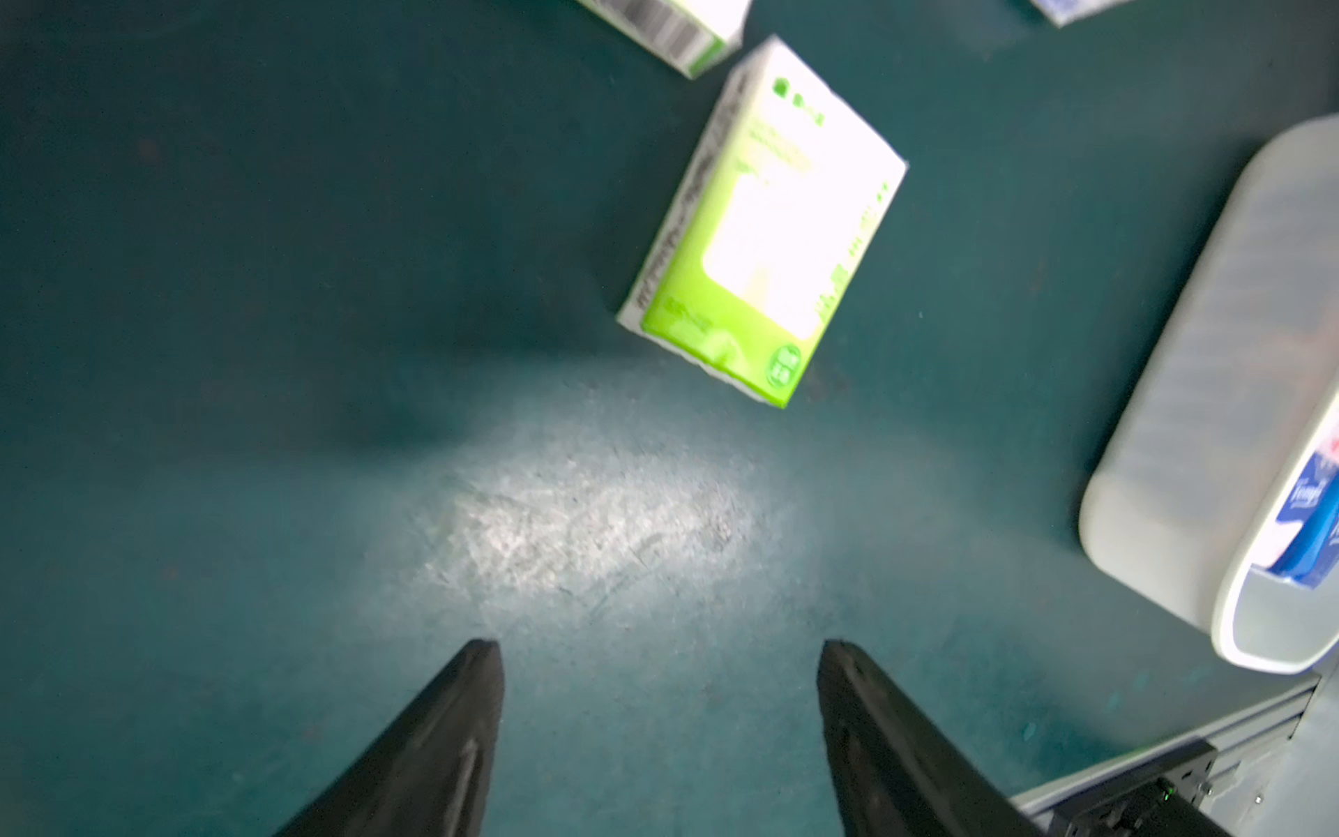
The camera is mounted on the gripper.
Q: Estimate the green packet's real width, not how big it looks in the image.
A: 5.3 centimeters
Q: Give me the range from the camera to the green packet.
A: 11.9 centimeters
